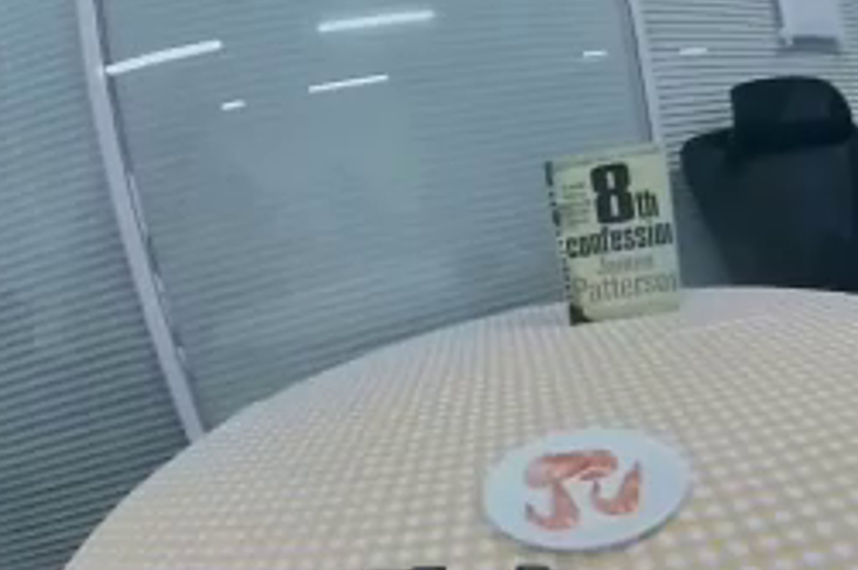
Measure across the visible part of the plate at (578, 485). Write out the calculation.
Actual span ~ 14.9 cm
Edge pixels: (485, 491), (684, 491)
Span in pixels = 684 - 485 = 199 px
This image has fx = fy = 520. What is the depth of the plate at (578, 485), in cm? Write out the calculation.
Depth = focal length * actual span / span in pixels = 520 * 14.9 / 199 = 38.9 cm
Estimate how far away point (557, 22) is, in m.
1.009
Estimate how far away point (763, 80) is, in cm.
105.9
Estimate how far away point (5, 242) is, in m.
0.734
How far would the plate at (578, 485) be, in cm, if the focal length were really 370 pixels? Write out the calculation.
Depth = focal length * actual span / span in pixels = 370 * 14.9 / 199 = 27.7 cm
